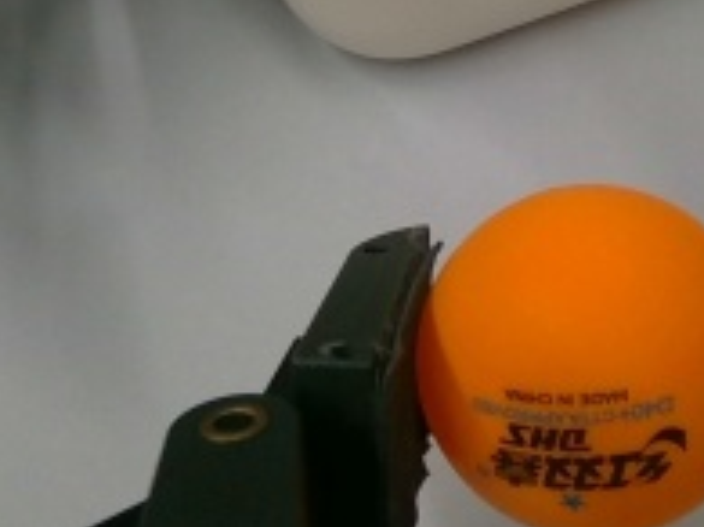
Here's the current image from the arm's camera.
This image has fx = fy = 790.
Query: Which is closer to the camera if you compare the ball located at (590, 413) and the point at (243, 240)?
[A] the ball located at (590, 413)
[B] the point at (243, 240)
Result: A
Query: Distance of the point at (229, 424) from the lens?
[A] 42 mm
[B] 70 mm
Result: B
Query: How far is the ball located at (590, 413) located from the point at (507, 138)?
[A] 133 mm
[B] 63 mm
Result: A
